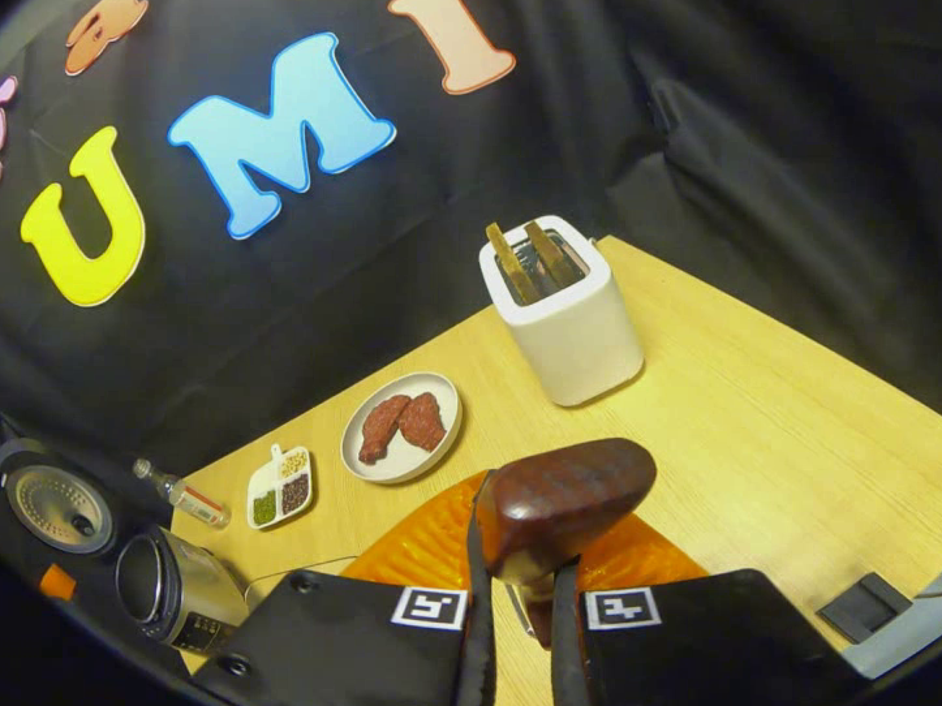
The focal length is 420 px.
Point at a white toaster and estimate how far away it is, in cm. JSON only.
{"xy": [562, 324], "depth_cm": 38.8}
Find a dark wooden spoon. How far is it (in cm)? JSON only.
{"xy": [560, 491], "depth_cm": 6.9}
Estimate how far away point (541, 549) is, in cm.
7.2
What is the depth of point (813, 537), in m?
0.217
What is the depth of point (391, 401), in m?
0.592
